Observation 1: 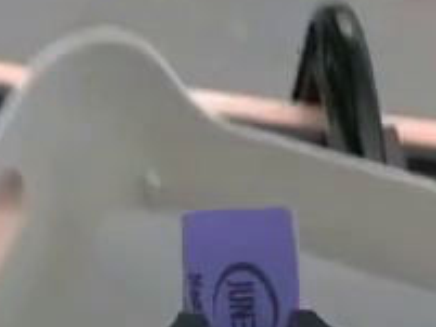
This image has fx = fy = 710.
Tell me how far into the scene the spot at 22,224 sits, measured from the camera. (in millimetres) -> 190 mm
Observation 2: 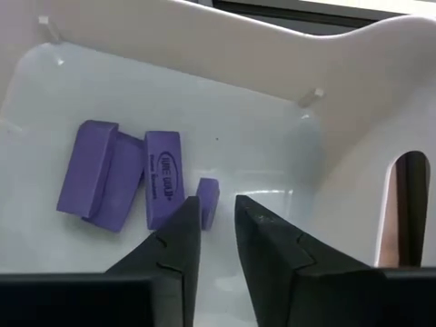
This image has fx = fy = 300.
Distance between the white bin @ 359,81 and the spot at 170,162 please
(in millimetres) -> 94 mm
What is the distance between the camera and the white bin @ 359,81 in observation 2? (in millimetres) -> 137 mm
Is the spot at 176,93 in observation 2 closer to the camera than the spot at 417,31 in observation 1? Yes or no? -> yes
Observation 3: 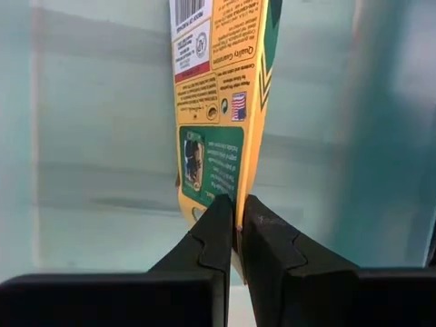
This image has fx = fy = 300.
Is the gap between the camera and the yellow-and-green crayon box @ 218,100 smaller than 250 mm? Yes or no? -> yes
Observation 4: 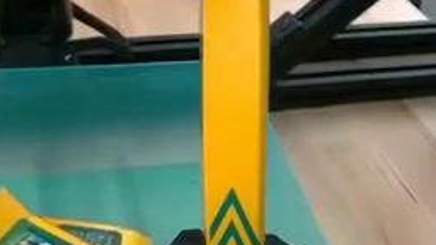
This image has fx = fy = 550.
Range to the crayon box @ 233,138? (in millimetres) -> 82 mm
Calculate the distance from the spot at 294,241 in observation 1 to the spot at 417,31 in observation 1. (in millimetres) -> 1371 mm
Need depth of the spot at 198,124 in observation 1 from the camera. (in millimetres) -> 199 mm
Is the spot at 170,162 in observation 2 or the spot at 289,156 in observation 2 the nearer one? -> the spot at 170,162 in observation 2
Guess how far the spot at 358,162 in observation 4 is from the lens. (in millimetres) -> 349 mm
